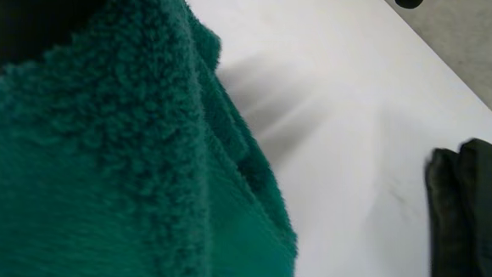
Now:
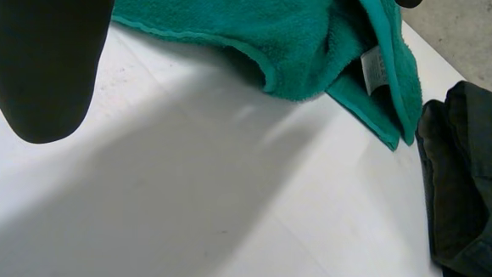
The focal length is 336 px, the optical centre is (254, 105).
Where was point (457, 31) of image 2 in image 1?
[479, 54]
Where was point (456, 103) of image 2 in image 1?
[468, 156]
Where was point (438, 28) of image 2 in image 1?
[459, 50]
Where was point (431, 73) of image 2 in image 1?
[447, 102]
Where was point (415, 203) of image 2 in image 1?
[417, 263]
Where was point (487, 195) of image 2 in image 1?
out of view
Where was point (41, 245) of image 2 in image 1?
out of view
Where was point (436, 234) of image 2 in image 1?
out of view
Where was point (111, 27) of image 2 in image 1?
hidden
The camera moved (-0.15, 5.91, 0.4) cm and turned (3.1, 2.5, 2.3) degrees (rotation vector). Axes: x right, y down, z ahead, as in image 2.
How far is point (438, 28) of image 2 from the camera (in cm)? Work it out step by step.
In image 1: (459, 50)
Lens distortion: small
Corrected for the turn = (459, 50) rotated by (-3.1, -2.5, -2.3) degrees = (436, 62)
Disparity in y = 62 - 28 = 34 px
Pixels from centre = 62 - 105 = -43 px
Depth = (focal length * move down - pixels from centre * move ahead) / disparity = (336 * 5.91 - (-43) * 0.4) / 34 = (1985.76 - (-17.2)) / 34 = 2002.96 / 34 = 58.9 cm
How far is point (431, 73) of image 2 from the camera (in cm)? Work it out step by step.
In image 1: (447, 102)
Lens distortion: small
Corrected for the turn = (447, 102) rotated by (-3.1, -2.5, -2.3) degrees = (428, 113)
Disparity in y = 113 - 73 = 40 px
Pixels from centre = 113 - 105 = 8 px
Depth = (focal length * move down - pixels from centre * move ahead) / disparity = (336 * 5.91 - 8 * 0.4) / 40 = (1985.76 - 3.2) / 40 = 1982.56 / 40 = 49.6 cm
